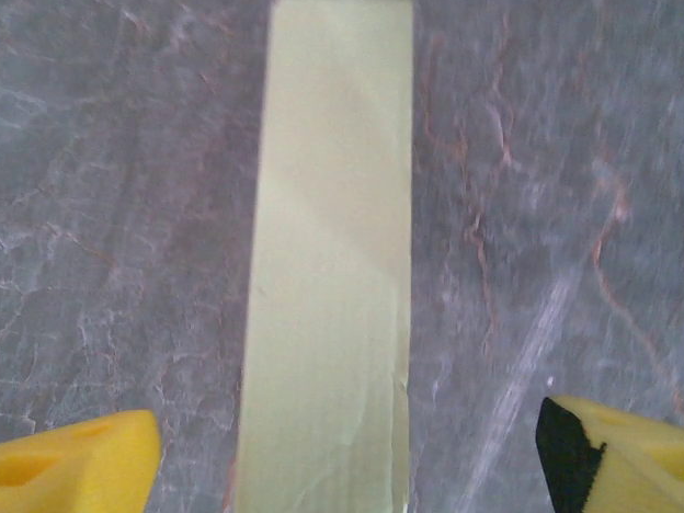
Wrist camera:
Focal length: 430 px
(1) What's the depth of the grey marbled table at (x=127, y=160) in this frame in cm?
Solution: 21.9
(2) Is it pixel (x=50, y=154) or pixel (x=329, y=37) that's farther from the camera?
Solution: pixel (x=50, y=154)
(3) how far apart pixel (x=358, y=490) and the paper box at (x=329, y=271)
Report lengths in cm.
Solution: 5.2
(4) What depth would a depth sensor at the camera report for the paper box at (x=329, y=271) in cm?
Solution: 10.9
